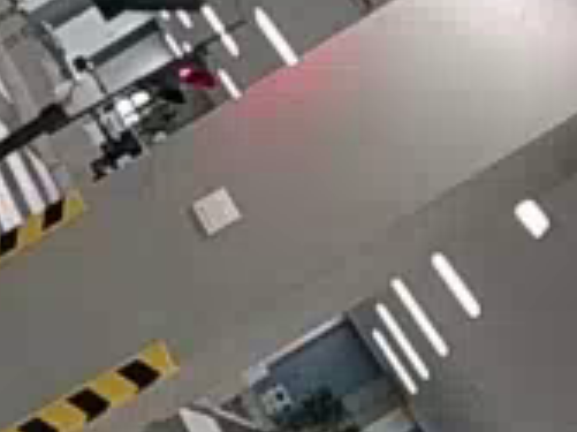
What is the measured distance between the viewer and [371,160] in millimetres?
2481

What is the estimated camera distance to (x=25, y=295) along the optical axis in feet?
8.008

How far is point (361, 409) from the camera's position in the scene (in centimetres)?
1153.6

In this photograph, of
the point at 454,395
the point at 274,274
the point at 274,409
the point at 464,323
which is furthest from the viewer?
the point at 274,409

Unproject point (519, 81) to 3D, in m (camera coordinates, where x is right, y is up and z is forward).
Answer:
(0.712, 0.425, 2.519)

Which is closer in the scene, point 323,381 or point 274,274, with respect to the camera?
point 274,274

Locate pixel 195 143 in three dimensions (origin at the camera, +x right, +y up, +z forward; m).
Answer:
(-0.327, 0.249, 2.569)

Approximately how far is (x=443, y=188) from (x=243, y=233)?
63.4 cm

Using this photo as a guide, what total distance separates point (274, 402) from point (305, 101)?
961.0cm

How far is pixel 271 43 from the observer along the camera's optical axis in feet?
24.423

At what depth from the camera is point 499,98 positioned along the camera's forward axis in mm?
2506

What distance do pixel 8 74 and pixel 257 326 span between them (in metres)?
6.332

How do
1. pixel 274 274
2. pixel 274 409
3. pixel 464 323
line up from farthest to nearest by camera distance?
pixel 274 409, pixel 464 323, pixel 274 274

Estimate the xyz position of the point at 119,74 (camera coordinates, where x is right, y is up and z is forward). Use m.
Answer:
(-2.397, 1.998, 10.356)

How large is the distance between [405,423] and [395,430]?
0.604ft

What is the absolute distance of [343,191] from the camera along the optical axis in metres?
2.456

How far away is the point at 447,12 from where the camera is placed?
2.633 metres

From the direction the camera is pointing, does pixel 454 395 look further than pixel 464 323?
Yes

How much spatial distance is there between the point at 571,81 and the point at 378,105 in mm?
584

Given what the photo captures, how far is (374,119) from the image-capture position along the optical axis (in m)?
2.527

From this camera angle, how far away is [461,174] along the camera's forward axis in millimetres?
2435

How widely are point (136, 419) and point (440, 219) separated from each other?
1321 mm
